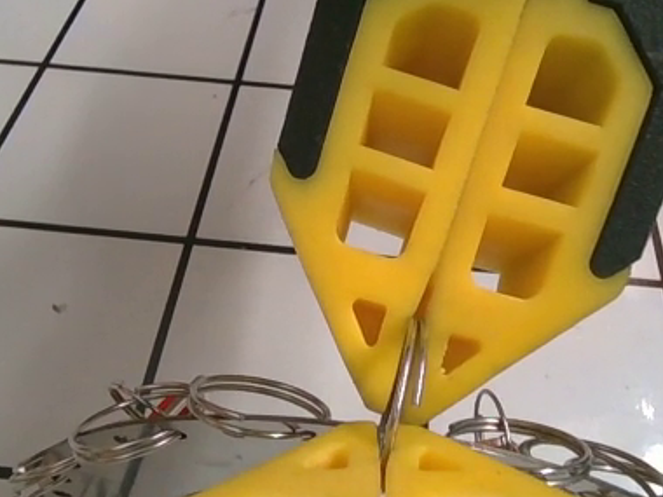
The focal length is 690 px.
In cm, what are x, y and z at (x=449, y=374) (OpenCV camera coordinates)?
(1.6, 1.7, 9.6)

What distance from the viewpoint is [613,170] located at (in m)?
0.090

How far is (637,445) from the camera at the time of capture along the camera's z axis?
0.791 ft

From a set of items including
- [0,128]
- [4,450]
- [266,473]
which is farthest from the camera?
[0,128]

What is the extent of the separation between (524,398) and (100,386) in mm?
153

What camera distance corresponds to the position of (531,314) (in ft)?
0.307

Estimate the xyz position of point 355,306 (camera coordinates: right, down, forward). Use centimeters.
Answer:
(0.3, 0.8, 9.6)

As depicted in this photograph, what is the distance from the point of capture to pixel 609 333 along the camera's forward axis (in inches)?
10.51

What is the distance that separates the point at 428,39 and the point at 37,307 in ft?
0.742

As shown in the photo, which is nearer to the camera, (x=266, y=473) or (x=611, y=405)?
(x=266, y=473)

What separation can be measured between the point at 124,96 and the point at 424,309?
0.285m

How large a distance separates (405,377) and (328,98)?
3.9 cm

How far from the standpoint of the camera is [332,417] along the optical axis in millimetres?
248

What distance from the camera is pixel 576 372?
0.258 metres

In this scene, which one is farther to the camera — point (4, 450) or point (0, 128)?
point (0, 128)

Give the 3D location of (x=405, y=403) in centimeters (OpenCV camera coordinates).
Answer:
(1.0, 2.1, 9.6)

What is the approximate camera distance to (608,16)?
0.281ft

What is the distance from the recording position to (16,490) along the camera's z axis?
0.233 metres

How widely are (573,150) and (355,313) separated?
0.122 ft

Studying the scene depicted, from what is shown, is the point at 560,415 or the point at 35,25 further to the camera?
the point at 35,25

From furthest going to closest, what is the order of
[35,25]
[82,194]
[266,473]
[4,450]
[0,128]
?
[35,25] > [0,128] > [82,194] > [4,450] > [266,473]

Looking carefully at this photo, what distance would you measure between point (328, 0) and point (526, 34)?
2.6 cm

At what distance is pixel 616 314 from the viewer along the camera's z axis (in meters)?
0.272
